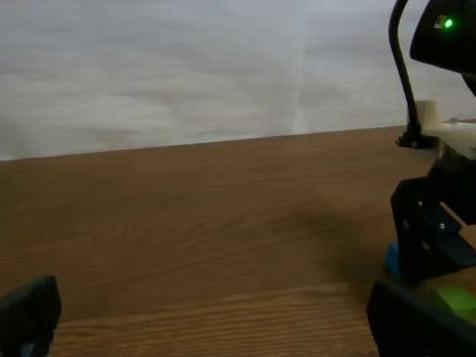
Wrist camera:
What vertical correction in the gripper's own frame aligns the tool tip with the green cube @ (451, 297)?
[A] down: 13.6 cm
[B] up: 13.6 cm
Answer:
[A] down: 13.6 cm
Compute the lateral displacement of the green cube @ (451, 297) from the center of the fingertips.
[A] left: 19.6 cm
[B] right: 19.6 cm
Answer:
[B] right: 19.6 cm
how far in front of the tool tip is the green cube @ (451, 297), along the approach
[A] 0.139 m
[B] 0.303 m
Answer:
[A] 0.139 m
